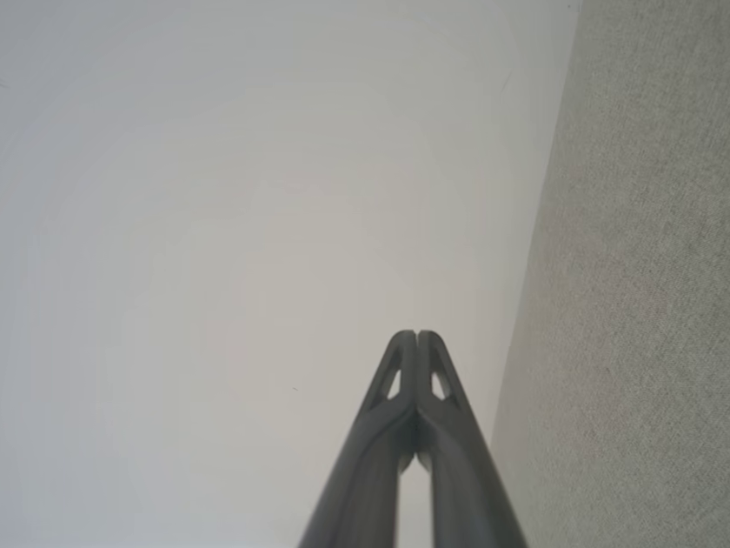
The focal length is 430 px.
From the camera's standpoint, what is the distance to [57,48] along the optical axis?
457 mm

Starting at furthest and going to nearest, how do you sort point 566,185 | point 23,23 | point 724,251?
point 23,23 → point 566,185 → point 724,251

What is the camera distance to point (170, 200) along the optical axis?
52.7 centimetres

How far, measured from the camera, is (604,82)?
0.244 metres

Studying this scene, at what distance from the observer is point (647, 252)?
0.643 ft

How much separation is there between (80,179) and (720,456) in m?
0.609

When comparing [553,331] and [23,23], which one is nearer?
[553,331]

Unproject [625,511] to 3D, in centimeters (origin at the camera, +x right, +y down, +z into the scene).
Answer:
(13.9, 12.8, 21.5)

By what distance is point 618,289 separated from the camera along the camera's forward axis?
22.2cm

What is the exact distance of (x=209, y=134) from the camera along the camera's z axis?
499 millimetres

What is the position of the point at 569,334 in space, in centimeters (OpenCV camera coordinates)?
(14.2, 4.2, 28.4)

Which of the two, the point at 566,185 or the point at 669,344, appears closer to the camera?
the point at 669,344

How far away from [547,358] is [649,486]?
0.142 meters

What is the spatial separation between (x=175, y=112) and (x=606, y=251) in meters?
0.459

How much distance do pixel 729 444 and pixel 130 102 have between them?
1.872ft

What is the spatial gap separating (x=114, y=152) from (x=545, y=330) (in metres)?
0.491

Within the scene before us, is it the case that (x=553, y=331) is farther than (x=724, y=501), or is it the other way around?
(x=553, y=331)

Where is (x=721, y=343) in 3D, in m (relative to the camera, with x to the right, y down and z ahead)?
(0.135, 0.027, 0.148)

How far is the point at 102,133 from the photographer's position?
0.494m

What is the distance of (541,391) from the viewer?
0.342 m

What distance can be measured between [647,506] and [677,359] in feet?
0.261

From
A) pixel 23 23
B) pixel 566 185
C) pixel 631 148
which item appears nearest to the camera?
pixel 631 148

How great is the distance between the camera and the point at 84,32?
45.4 cm
